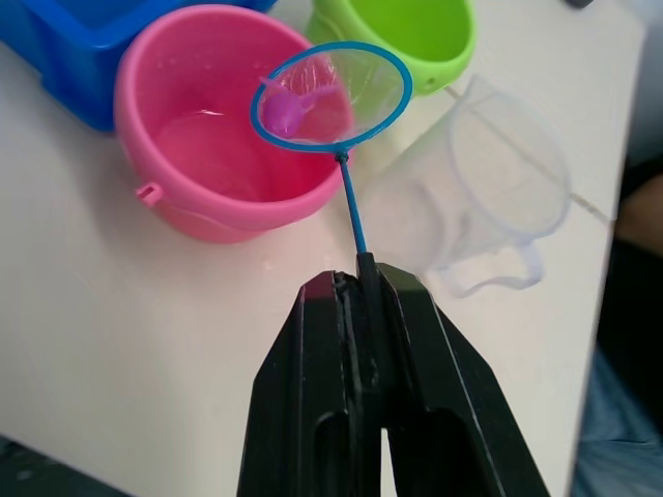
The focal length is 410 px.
point 84,311 depth (m):
0.206
estimated depth of point 613,179 (m):
0.445
depth reading for point 320,193 (m):
0.196
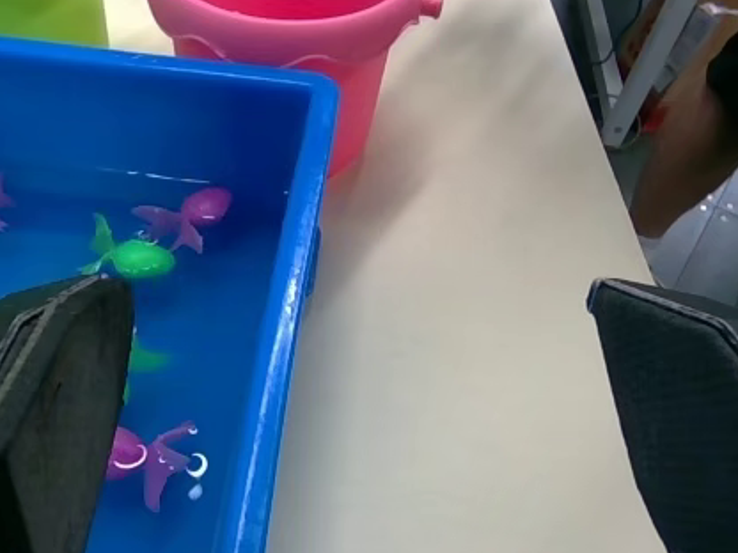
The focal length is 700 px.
point 368,344 depth (m):
0.275
estimated depth of point 121,309 (m):
0.090
depth reading for point 671,15 (m):
1.322
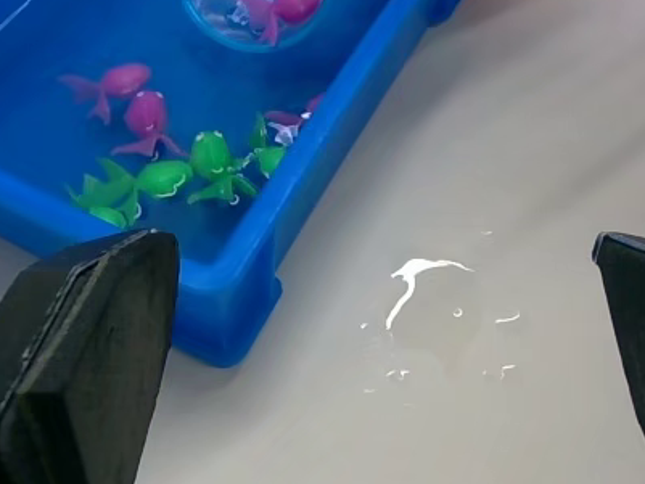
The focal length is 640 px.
point 303,304 depth (m):
0.275
estimated depth of point 131,455 (m):
0.076
depth reading for point 258,131 (m):
0.290
